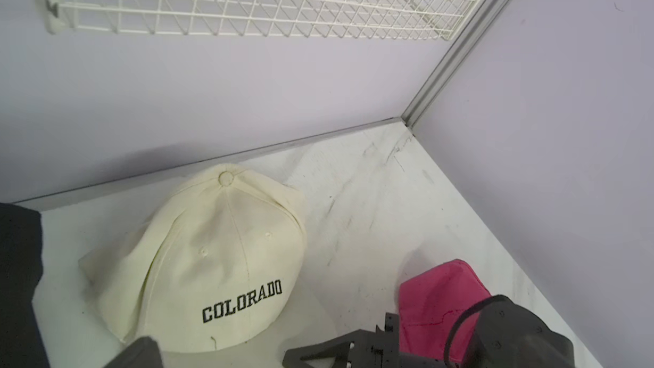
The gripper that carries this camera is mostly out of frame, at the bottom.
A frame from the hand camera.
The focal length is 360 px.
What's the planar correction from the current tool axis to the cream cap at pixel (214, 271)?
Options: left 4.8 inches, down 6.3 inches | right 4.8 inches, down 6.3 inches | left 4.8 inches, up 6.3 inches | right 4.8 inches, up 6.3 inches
left 4.8 inches, down 6.3 inches
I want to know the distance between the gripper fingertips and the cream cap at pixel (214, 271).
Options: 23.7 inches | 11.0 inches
11.0 inches
